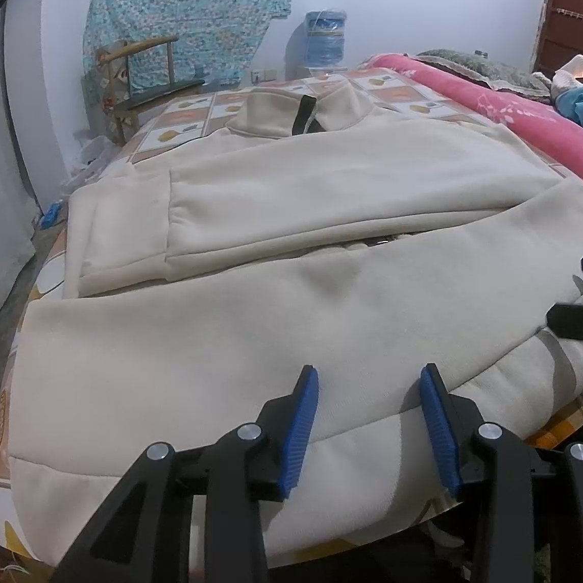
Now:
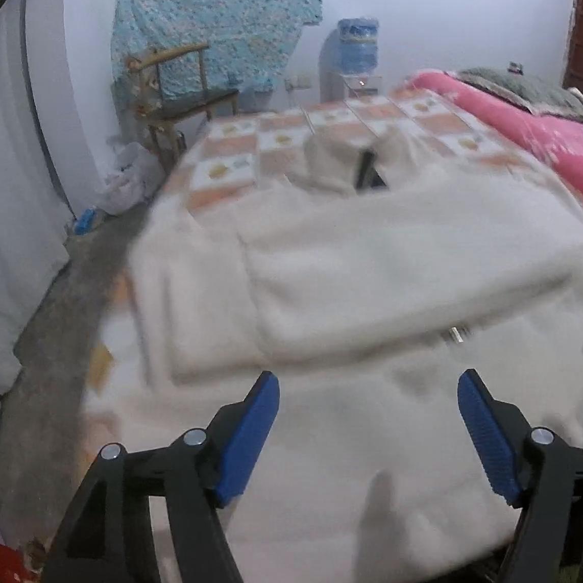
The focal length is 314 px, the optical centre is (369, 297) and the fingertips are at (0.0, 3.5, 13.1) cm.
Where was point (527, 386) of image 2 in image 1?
[466, 304]
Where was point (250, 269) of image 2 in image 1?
[173, 196]
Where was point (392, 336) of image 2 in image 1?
[311, 244]
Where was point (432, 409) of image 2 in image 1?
[352, 314]
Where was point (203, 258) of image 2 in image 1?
[131, 193]
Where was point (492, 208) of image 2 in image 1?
[430, 145]
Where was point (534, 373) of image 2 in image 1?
[474, 291]
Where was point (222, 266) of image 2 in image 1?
[147, 197]
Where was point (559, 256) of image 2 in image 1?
[506, 182]
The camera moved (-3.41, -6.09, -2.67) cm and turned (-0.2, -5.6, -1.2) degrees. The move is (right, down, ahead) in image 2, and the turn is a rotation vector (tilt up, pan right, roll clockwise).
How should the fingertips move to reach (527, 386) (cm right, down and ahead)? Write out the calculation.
In image 1: (466, 304)
Lens distortion: too large to triangulate
Estimated depth ≈ 19.7 cm
Right of the camera ≈ 11.3 cm
Down from the camera ≈ 6.4 cm
Offset = (right, down, depth) − fingertips = (11.3, 6.4, 19.7) − (0.0, 3.5, 13.1) = (11.3, 2.9, 6.6) cm
Between the fingers? no
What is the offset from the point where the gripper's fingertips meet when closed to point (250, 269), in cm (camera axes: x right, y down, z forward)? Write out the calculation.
In image 1: (173, 196)
Lens distortion: too large to triangulate
Estimated depth ≈ 24.3 cm
Right of the camera ≈ -9.7 cm
Down from the camera ≈ -2.3 cm
Offset = (right, down, depth) − fingertips = (-9.7, -2.3, 24.3) − (0.0, 3.5, 13.1) = (-9.7, -5.8, 11.2) cm
Between the fingers? no
